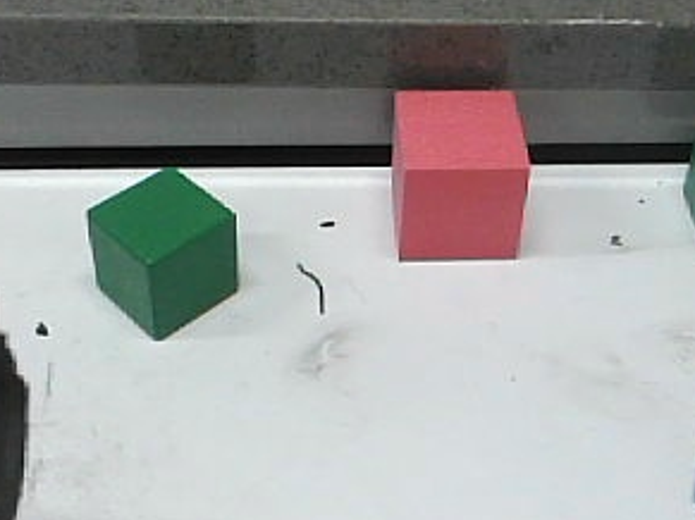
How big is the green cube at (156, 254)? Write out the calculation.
Physical size ≈ 7.2 cm
Opposite edges: (101, 289), (228, 209)
Apparent size = √((228 - 101)² + (289 - 209)²) = 150 px
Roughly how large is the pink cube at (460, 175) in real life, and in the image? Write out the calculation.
Physical size ≈ 8.2 cm
Opposite edges: (460, 91), (460, 258)
Apparent size = 258 - 91 = 167 px
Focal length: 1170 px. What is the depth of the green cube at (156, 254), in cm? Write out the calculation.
Depth = focal length · physical size / apparent size = 1170 · 7.2 / 150 = 56.2 cm
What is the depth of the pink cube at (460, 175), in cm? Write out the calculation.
Depth = focal length · physical size / apparent size = 1170 · 8.2 / 167 = 57.4 cm
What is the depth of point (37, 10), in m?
0.565
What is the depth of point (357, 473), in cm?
47.7
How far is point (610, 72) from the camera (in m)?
0.599
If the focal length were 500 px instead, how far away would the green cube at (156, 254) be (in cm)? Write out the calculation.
Depth = focal length · physical size / apparent size = 500 · 7.2 / 150 = 24.0 cm
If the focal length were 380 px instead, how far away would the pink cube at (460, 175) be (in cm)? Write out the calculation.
Depth = focal length · physical size / apparent size = 380 · 8.2 / 167 = 18.7 cm
